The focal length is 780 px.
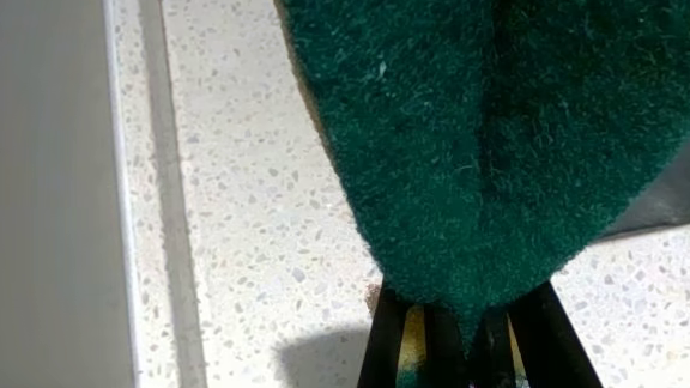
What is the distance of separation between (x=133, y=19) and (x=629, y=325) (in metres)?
0.250

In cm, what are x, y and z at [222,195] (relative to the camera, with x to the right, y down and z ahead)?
(-5.4, 0.2, 35.3)

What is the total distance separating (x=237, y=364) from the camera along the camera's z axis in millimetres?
318

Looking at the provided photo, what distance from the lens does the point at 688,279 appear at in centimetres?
33.0

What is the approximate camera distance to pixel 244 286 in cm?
33.3

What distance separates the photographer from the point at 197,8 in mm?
402

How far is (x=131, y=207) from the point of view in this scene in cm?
30.7

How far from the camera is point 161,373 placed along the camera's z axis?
278 mm

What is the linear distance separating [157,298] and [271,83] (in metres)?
0.131

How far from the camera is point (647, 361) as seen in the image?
0.312m

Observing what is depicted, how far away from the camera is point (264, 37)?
1.282 feet

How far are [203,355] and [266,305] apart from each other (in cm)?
3.3

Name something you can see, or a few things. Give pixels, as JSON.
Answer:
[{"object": "green scouring sponge", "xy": [515, 52]}]

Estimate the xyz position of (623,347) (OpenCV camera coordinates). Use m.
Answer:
(0.117, 0.065, 0.315)

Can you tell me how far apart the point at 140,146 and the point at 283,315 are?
8.9 cm
